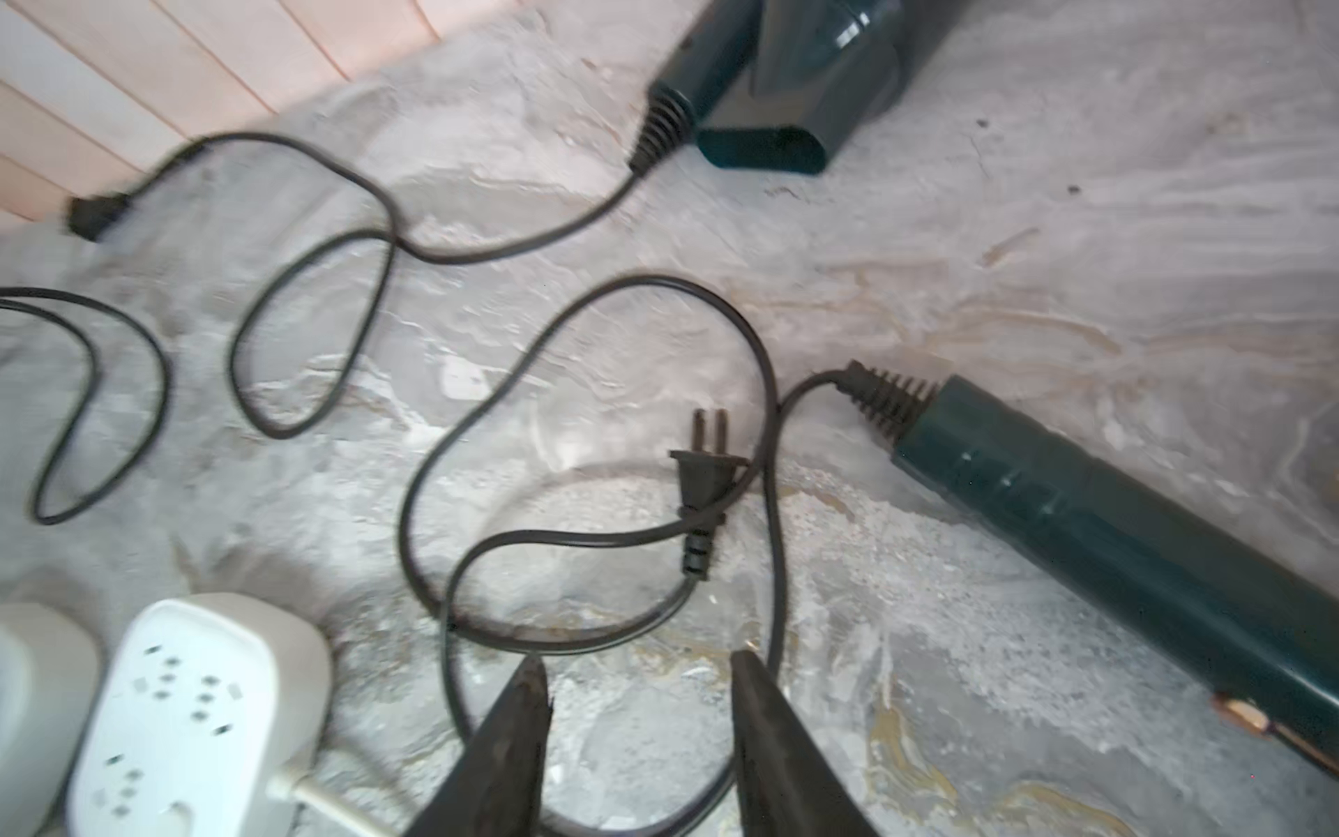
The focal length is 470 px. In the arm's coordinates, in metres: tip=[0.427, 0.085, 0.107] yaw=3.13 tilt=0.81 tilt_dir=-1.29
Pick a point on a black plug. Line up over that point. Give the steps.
Black plug: pixel (708, 469)
Where the gripper would land: (714, 628)
Offset right in the image ≈ 0.003 m
Offset up in the image ≈ 0.053 m
Image right, in the arm's axes = (cos(yaw), sin(yaw)) = (cos(3.13), sin(3.13)) = (-1.000, 0.012)
Image up, in the arm's axes = (-sin(yaw), cos(yaw)) = (-0.012, -1.000)
Move = offset right × image right + offset up × image up = 0.003 × (-1.000, 0.012) + 0.053 × (-0.012, -1.000) = (-0.004, -0.053) m
Target = tip + move = (0.427, 0.085) + (-0.004, -0.053) = (0.423, 0.032) m
Length of the move = √((-0.004)² + (-0.053)²) = 0.053 m
Lined up to begin with (within 0.02 m)? 0.053 ≥ 0.02, so no
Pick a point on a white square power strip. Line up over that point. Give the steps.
White square power strip: pixel (216, 692)
Where the gripper would land: (714, 628)
Offset right in the image ≈ -0.201 m
Offset up in the image ≈ -0.027 m
Image right, in the arm's axes = (cos(yaw), sin(yaw)) = (cos(3.13), sin(3.13)) = (-1.000, 0.012)
Image up, in the arm's axes = (-sin(yaw), cos(yaw)) = (-0.012, -1.000)
Move = offset right × image right + offset up × image up = -0.201 × (-1.000, 0.012) + (-0.027) × (-0.012, -1.000) = (0.201, 0.025) m
Target = tip + move = (0.427, 0.085) + (0.201, 0.025) = (0.628, 0.110) m
Length of the move = √(0.201² + 0.025²) = 0.203 m
Lined up to begin with (within 0.02 m)? 0.203 ≥ 0.02, so no
